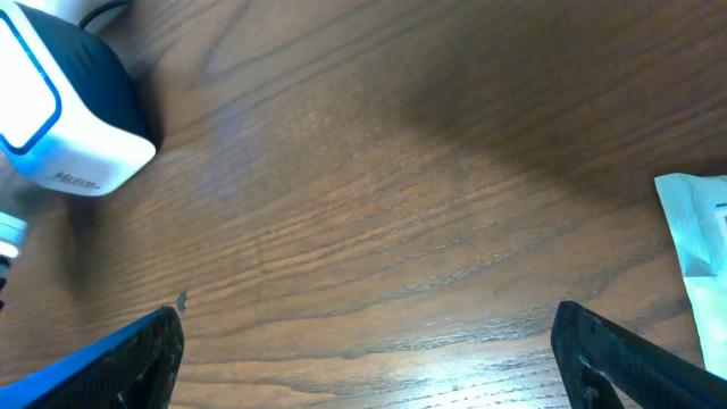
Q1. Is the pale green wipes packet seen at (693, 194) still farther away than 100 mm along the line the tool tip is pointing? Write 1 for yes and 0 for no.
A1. 0

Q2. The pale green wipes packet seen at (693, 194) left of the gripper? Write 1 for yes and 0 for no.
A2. 0

